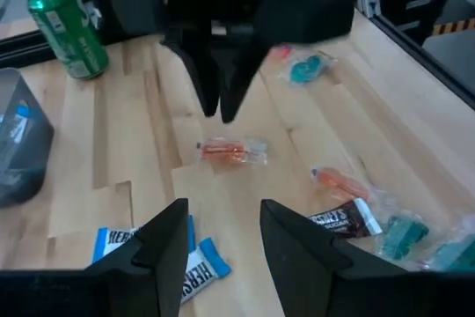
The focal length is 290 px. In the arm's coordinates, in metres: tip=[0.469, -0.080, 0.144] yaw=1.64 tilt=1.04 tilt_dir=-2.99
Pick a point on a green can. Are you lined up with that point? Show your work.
Green can: pixel (61, 16)
Spot straight below the gripper: (240, 302)
Offset right in the image ~ -0.183 m
Offset up in the image ~ 0.296 m
Image right, in the arm's axes = (cos(yaw), sin(yaw)) = (cos(1.64), sin(1.64)) = (-0.069, 0.998)
Image up, in the arm's axes = (-sin(yaw), cos(yaw)) = (-0.998, -0.069)
Move = offset right * image right + offset up * image up = -0.183 * (-0.069, 0.998) + 0.296 * (-0.998, -0.069) = (-0.283, -0.203) m
New position = tip + move = (0.469, -0.080) + (-0.283, -0.203) = (0.186, -0.283) m
Length of the move = sqrt((-0.283)**2 + (-0.203)**2) = 0.348 m
Lined up (within 0.02 m)? 0.348 >= 0.02, so no
